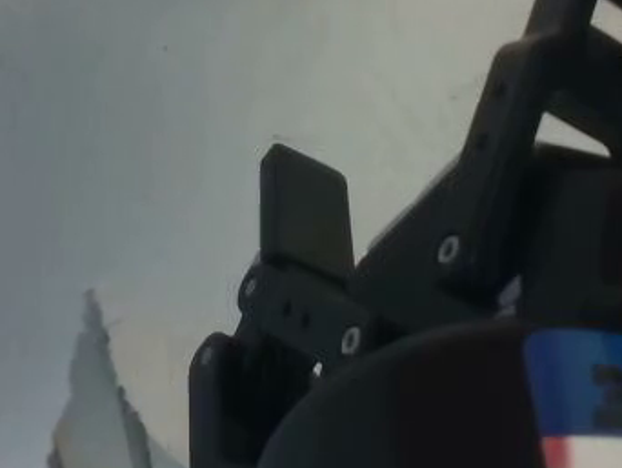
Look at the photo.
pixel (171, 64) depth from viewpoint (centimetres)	38
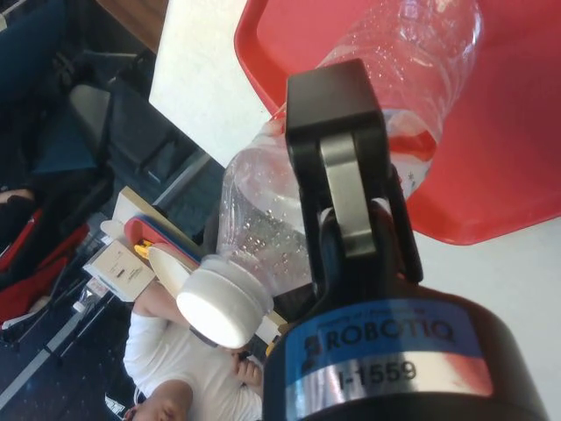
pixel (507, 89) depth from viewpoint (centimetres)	33
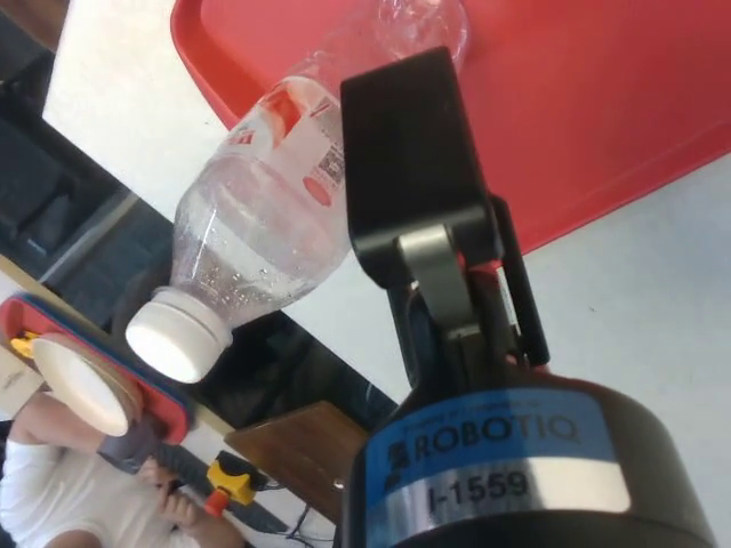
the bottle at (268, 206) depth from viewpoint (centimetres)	26
